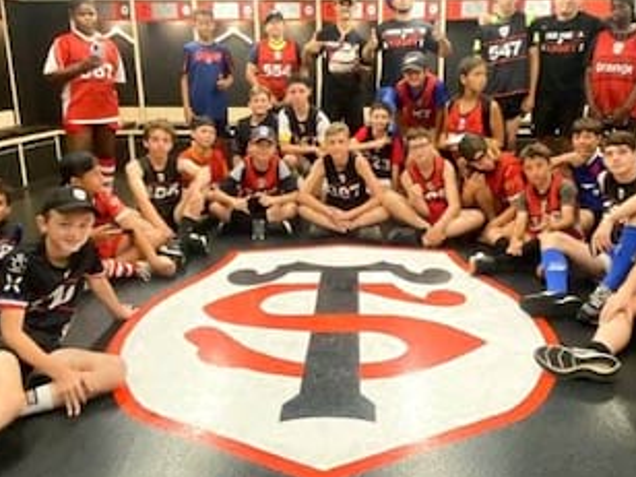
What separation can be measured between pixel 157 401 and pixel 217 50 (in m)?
3.67

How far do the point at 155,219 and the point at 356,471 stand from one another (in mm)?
2407

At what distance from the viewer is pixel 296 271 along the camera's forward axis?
326 cm

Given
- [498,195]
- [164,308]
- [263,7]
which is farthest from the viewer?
[263,7]

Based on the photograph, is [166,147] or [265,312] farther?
[166,147]

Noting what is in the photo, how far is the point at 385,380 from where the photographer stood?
2.12m

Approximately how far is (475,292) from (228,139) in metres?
2.79

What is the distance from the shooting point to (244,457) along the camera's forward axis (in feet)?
5.82

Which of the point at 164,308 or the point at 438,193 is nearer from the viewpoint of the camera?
the point at 164,308

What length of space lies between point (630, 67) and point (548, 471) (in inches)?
122

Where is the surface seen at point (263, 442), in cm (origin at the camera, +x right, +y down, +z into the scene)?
(-15, 61, 183)

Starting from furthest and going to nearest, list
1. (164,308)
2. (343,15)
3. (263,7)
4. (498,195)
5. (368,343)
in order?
(263,7) > (343,15) > (498,195) > (164,308) > (368,343)

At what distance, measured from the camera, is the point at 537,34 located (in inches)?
156

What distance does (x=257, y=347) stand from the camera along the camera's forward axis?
242 cm

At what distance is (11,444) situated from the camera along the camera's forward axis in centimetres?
193

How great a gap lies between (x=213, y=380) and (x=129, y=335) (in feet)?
1.95

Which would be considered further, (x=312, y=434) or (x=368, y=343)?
(x=368, y=343)

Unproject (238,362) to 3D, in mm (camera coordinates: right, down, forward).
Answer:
(-292, 467, 2314)

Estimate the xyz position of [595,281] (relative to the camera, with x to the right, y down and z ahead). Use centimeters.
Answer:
(147, 22, 289)

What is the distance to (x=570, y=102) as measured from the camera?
13.3 ft

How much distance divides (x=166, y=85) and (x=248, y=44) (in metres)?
1.17

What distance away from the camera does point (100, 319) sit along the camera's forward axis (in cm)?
281

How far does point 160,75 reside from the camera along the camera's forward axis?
727 centimetres
